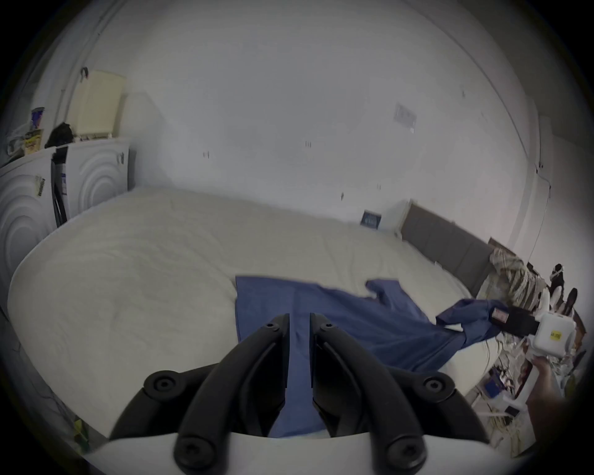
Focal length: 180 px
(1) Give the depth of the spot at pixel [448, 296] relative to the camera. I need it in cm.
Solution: 59.1 cm
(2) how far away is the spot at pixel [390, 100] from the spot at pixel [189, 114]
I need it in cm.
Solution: 142.0 cm
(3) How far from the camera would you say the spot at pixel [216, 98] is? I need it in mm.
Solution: 821 mm
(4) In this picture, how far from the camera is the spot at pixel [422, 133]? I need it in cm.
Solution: 104.8 cm
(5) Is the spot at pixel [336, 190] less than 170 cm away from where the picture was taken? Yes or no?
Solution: yes
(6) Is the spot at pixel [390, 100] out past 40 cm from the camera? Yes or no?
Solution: yes
